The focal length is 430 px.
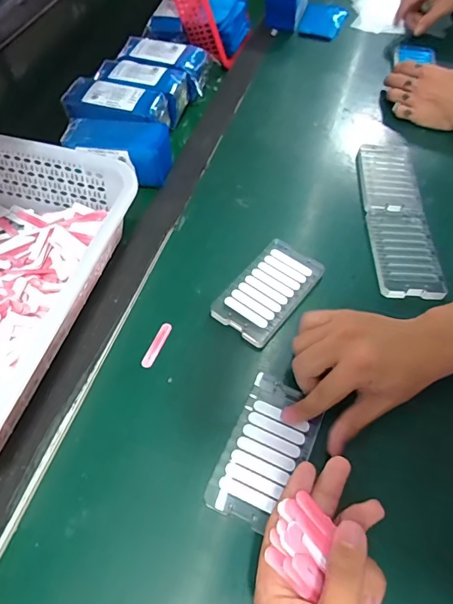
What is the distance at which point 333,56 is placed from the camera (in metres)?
0.76

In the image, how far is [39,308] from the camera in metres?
0.40

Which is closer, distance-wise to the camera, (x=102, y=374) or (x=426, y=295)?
(x=102, y=374)

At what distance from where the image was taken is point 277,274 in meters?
0.47

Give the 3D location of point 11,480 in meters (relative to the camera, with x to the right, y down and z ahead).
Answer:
(-0.177, 0.147, 0.353)

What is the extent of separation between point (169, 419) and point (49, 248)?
0.24 meters

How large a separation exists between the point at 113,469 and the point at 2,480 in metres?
0.09

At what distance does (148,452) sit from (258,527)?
4.36 inches

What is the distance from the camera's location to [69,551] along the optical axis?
0.33m

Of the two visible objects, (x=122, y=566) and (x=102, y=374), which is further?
(x=102, y=374)

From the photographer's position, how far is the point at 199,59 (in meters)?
0.65

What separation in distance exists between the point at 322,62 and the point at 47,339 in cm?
66.1

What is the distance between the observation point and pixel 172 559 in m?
0.33

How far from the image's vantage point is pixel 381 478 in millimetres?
358

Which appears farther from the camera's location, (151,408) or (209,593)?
(151,408)

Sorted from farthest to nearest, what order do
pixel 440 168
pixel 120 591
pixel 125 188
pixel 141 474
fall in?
pixel 440 168 → pixel 125 188 → pixel 141 474 → pixel 120 591

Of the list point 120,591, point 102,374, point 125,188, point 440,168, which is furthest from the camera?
point 440,168

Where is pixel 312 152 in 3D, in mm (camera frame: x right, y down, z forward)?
(122, -211, 607)

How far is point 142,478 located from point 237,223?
300mm

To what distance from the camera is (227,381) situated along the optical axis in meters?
0.41

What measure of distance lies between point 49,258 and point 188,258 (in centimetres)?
15.3

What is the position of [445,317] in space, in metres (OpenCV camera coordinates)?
(0.194, 0.014, 0.379)

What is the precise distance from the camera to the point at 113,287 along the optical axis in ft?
1.50
